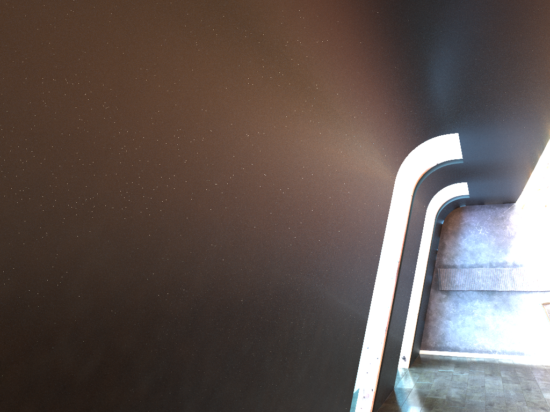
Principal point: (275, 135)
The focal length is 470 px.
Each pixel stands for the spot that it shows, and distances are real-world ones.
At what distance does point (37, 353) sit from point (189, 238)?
1.98ft

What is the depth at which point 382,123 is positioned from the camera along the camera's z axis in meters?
3.71

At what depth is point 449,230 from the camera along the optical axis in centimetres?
1037

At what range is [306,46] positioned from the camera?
2269mm

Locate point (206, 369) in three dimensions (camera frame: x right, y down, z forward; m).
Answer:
(-0.28, 0.94, 1.89)

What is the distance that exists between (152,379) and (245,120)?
3.19 feet

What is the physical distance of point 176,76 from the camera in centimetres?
147

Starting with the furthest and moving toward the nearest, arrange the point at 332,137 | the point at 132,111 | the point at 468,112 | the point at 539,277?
the point at 539,277, the point at 468,112, the point at 332,137, the point at 132,111

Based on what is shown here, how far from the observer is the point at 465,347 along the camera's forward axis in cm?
969

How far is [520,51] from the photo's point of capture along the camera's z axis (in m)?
2.97

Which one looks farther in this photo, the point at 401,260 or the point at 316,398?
the point at 401,260

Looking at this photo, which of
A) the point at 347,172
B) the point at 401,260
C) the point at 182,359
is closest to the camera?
the point at 182,359

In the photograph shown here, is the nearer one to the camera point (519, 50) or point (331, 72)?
point (331, 72)

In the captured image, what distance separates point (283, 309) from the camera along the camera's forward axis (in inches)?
100

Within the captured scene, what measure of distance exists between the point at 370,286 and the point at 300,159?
8.27 feet

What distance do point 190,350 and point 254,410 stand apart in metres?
0.89

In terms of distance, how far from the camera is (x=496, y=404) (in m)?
6.20

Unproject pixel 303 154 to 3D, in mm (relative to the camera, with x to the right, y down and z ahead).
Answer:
(152, 100, 2493)

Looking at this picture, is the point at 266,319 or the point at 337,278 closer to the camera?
the point at 266,319

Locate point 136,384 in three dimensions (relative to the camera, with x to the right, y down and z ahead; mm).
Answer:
(-442, 796, 1505)

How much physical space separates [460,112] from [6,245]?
12.5ft

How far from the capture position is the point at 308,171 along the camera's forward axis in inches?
102

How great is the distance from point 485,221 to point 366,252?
23.4 feet
